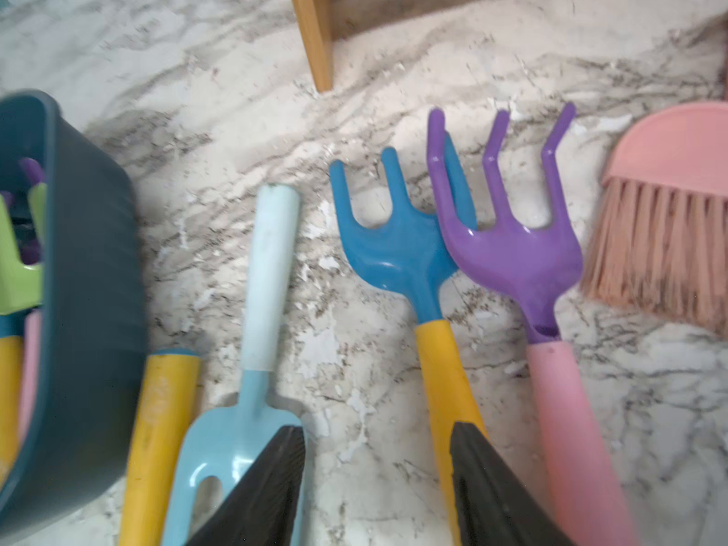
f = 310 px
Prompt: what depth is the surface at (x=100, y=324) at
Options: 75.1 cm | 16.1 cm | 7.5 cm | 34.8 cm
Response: 16.1 cm

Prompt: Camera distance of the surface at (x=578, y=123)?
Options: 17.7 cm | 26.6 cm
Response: 17.7 cm

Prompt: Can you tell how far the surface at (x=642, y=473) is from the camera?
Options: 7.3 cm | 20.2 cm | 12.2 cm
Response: 12.2 cm

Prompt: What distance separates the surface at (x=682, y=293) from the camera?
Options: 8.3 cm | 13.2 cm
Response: 13.2 cm

